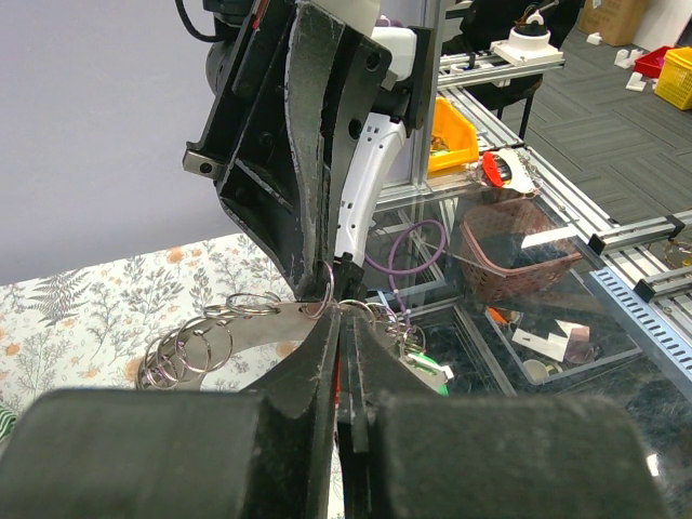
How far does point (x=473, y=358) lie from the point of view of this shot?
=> 58.5cm
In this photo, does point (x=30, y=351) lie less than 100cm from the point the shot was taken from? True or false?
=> true
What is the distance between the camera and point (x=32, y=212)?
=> 69.6cm
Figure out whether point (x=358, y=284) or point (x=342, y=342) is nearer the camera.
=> point (x=342, y=342)
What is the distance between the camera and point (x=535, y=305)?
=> 64.6cm
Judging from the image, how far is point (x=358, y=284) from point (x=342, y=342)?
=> 41.6cm
